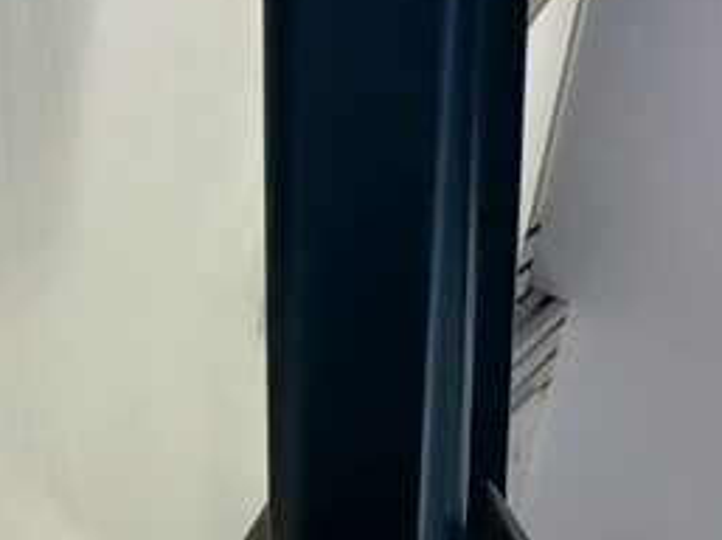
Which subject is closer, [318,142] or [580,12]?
[318,142]

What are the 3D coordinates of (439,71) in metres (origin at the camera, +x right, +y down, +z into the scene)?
(0.005, -0.013, 0.073)

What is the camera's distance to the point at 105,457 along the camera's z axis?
41.1 centimetres

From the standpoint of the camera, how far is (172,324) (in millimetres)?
415

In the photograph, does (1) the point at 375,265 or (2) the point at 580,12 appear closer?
(1) the point at 375,265

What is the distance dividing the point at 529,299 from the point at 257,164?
0.444 m

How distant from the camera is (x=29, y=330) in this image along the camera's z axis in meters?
0.349

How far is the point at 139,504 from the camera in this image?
1.463 ft

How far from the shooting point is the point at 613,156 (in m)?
0.765

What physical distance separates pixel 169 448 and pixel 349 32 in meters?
0.395

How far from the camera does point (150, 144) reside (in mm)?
365

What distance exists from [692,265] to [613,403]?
0.140 meters

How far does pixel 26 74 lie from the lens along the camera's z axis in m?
0.309

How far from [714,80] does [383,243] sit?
676 millimetres

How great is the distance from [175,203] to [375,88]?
0.322 meters

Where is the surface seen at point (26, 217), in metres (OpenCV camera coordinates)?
(-0.099, -0.015, 0.329)

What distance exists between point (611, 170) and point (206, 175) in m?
0.439

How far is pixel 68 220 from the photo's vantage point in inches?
13.59

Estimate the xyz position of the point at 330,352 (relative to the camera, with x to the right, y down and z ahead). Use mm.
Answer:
(-2, 6, 77)

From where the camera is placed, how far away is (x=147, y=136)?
361mm
